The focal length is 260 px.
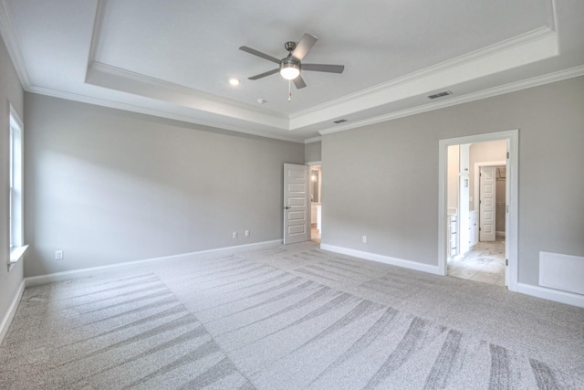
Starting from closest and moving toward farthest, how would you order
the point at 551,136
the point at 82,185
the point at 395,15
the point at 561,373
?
1. the point at 561,373
2. the point at 395,15
3. the point at 551,136
4. the point at 82,185

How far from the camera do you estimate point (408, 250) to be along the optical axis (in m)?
4.50

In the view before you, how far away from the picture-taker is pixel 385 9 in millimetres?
2350

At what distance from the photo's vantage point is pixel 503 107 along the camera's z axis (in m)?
3.52

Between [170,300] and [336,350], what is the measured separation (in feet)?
6.87

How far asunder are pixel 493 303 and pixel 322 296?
2.00 metres

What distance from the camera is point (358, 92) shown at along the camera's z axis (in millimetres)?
4289

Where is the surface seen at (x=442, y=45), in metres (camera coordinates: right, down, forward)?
(1.70, -1.69, 2.92)

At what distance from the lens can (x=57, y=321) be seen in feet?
8.62

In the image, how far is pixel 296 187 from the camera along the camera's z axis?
6.70 metres

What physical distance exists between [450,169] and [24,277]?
7.54 meters

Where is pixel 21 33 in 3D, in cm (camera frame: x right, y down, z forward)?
(-248, -148, 238)

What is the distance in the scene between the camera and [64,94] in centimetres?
375

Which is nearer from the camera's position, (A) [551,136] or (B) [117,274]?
(A) [551,136]

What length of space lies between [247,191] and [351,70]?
3.35m

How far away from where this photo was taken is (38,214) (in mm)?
3619

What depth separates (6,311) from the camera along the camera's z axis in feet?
8.25

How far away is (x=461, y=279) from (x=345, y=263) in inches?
70.6

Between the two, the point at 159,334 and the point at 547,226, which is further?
the point at 547,226

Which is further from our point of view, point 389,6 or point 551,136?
point 551,136

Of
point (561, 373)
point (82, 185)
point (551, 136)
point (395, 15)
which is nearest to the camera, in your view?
point (561, 373)

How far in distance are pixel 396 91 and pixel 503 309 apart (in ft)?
10.3

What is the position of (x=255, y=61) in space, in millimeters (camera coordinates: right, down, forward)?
(-454, -1678, 3260)
